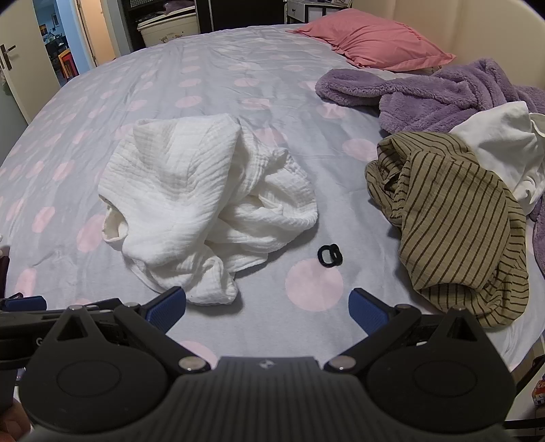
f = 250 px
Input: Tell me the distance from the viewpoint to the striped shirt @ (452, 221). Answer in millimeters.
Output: The depth is 243 mm.
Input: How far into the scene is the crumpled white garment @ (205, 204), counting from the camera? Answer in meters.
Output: About 0.244 m from the camera.
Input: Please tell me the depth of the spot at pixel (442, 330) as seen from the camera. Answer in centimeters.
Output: It's about 6.4 cm away.
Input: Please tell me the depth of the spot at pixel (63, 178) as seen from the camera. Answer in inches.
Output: Looks like 17.1 in.
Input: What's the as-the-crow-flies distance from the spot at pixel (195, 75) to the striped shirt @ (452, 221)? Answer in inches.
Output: About 31.7 in.
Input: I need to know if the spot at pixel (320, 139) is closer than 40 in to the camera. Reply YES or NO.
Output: YES.
